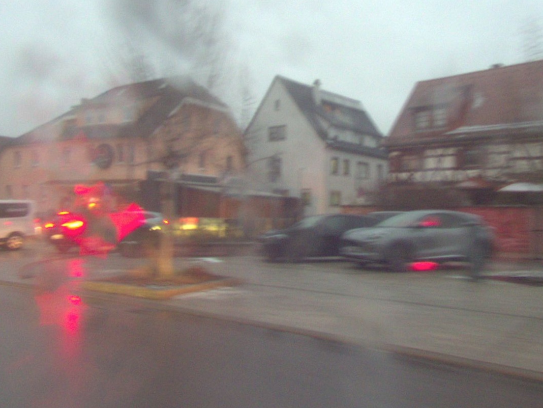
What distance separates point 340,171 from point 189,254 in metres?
29.8

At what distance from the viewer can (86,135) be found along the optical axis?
37.2 meters

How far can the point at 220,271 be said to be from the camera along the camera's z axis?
12982mm

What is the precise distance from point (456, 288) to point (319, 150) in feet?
109

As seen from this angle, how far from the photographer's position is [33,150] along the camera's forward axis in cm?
3959

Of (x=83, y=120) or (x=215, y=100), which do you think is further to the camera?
(x=83, y=120)

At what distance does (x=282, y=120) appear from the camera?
45.2 meters

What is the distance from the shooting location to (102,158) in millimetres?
35575

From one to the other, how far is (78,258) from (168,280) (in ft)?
27.5

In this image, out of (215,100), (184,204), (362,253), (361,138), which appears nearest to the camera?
(215,100)

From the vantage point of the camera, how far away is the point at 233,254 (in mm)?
16734

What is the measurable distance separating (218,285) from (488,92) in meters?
26.8

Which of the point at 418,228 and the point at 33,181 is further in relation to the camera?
the point at 33,181

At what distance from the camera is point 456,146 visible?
29.6m

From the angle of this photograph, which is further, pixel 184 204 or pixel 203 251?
pixel 184 204

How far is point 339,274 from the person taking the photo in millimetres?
12173

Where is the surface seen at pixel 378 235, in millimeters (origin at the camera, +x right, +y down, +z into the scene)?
(2600, 745, 12226)

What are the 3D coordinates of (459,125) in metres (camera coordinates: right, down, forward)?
(11.30, -4.60, 30.18)

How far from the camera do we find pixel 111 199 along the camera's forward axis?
31.1m

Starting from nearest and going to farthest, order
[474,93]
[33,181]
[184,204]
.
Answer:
[474,93], [184,204], [33,181]

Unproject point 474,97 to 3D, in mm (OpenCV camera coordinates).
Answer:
(12681, -6448, 31367)

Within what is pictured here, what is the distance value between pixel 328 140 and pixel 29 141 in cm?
2444

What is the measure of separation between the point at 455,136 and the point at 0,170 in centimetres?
3528
